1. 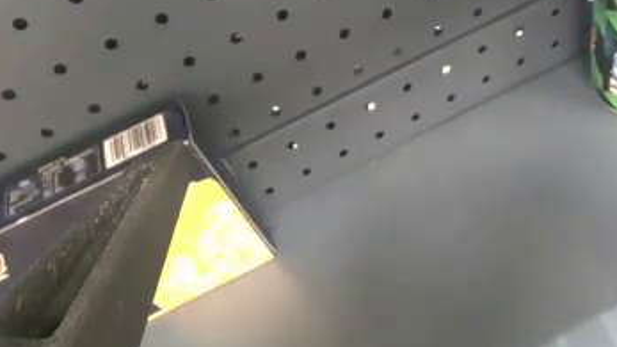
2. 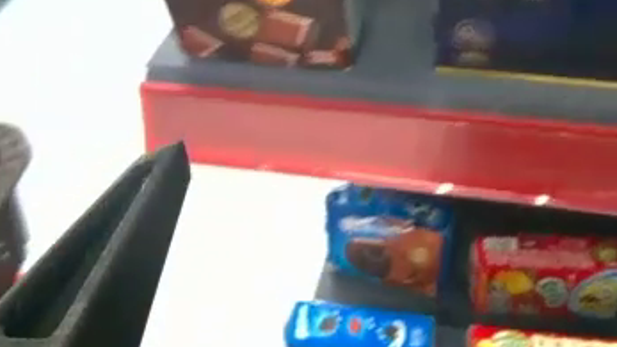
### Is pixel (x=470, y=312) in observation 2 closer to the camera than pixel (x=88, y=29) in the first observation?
no

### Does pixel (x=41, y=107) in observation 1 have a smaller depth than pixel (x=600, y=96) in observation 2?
no

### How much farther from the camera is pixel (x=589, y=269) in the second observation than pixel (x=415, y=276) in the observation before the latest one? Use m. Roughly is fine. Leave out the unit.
0.23

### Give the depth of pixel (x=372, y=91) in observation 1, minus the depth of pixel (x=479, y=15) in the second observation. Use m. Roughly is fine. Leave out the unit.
0.09

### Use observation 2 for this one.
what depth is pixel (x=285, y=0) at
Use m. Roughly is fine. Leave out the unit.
0.26

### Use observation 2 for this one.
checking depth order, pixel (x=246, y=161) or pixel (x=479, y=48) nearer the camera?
pixel (x=479, y=48)

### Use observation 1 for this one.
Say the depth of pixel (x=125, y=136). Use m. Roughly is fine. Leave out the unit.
0.29

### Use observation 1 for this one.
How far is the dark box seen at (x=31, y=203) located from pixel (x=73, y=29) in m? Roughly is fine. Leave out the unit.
0.08

